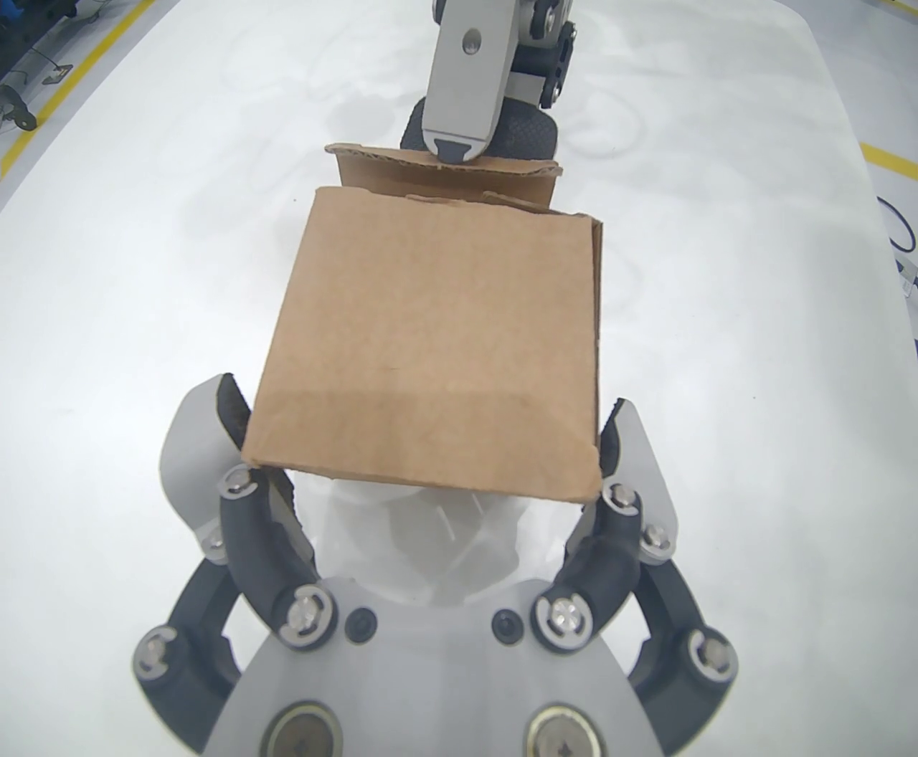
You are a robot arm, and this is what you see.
1. What does the carton at 438,343 measure across, in centimetres? No need to be exact. Just the number.
8
2. Estimate how far from the lens the carton at 438,343 is. Use centimetres. No need to be exact. Just the number.
8
